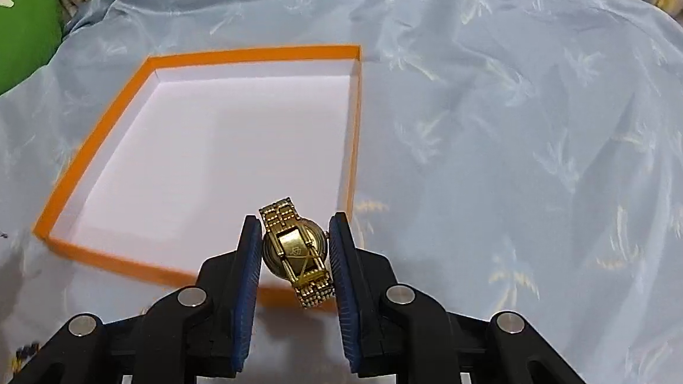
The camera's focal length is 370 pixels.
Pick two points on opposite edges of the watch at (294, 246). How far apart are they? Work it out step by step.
True span ≈ 3.6 cm
Edges: (289, 198), (301, 305)
Apparent span = √((301 − 289)² + (305 − 198)²) = 108 px
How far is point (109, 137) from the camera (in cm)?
28.4
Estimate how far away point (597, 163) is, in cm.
19.5
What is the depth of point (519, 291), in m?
0.160
